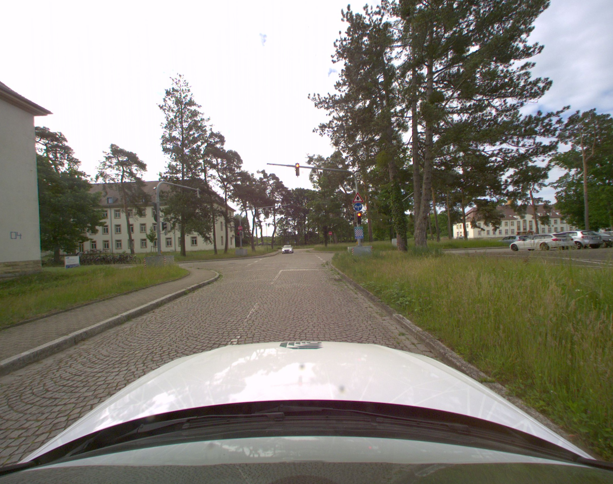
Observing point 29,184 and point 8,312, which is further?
point 29,184

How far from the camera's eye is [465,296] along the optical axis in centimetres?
414

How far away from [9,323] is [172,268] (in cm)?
783

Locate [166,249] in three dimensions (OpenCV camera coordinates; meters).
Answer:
(-32.33, 1.82, 57.76)

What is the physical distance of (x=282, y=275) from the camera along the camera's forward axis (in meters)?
12.5

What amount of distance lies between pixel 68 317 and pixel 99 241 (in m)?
66.8

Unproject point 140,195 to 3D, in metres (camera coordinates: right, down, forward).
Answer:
(-31.28, -8.68, 47.03)

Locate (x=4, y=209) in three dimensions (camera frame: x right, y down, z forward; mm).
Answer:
(-19612, -2051, 15903)

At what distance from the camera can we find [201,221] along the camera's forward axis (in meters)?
32.2

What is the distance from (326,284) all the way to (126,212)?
50.8m

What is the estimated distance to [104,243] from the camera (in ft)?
189

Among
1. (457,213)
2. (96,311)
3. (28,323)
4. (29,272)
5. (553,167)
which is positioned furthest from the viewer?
(457,213)

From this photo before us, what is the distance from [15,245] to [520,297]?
1020 inches

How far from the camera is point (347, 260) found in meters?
14.4

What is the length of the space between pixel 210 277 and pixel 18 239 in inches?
610

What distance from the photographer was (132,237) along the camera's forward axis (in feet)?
189

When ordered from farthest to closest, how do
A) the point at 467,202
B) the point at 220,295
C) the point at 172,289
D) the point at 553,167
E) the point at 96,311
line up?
the point at 467,202 > the point at 553,167 > the point at 172,289 > the point at 220,295 > the point at 96,311

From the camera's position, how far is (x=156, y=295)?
26.5 ft

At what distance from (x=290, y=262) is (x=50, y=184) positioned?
106ft

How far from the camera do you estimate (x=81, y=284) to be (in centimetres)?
893

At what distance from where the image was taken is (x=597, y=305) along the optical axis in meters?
3.46

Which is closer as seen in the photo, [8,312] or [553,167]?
[8,312]

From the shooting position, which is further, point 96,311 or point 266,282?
point 266,282
